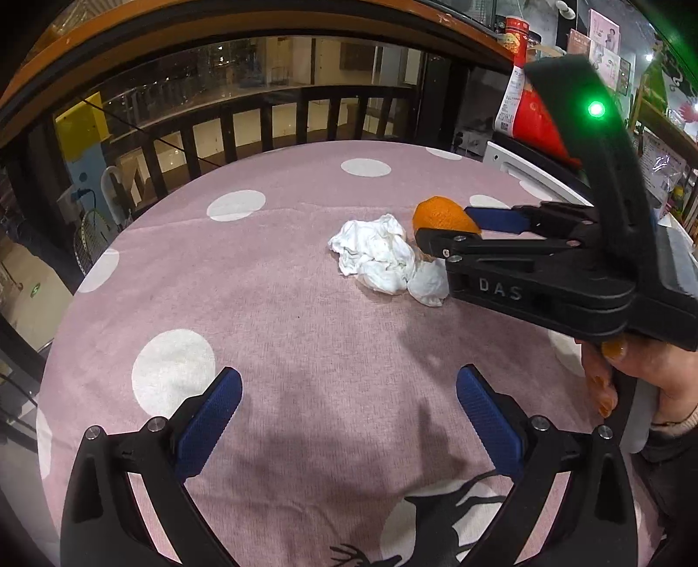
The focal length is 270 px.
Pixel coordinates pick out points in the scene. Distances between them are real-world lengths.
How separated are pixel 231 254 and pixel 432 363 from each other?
182mm

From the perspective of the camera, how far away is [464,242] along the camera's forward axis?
0.401 ft

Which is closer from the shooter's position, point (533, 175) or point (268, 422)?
point (268, 422)

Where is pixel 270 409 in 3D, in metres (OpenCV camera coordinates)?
(-0.044, 0.065, 0.134)

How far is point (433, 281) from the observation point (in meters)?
0.176

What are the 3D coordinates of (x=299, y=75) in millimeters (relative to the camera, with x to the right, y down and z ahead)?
(-178, -767, 702)

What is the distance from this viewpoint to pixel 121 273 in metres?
0.193

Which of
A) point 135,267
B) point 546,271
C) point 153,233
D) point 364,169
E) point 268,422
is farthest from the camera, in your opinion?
point 364,169

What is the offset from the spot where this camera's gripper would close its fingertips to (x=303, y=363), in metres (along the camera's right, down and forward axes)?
(-0.028, 0.008, 0.024)

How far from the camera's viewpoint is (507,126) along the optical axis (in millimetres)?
491

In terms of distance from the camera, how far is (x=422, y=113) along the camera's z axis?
985 mm

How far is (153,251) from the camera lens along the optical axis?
0.705ft

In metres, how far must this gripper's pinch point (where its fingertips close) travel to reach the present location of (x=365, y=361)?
0.030

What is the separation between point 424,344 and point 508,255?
0.287 ft

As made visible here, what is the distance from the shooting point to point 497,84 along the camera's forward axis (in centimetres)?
68.7

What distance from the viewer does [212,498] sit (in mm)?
95

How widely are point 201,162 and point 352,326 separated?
2.857 ft

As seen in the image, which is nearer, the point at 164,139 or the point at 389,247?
the point at 389,247

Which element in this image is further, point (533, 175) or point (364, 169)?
point (533, 175)

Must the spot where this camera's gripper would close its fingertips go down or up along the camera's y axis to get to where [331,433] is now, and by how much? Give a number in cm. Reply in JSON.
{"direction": "down", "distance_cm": 4.0}

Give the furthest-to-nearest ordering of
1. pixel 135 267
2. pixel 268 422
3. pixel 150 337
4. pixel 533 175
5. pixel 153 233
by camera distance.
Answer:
pixel 533 175 → pixel 153 233 → pixel 135 267 → pixel 150 337 → pixel 268 422

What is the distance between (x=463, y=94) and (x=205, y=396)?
50.29 inches

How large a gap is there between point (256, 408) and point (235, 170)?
1.088ft

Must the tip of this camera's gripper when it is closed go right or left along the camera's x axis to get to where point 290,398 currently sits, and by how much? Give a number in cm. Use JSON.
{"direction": "left", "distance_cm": 3.3}

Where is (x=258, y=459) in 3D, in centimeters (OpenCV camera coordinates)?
(-4.8, 8.7, 11.5)

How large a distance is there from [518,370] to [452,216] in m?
0.117

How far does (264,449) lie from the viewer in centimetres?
11.9
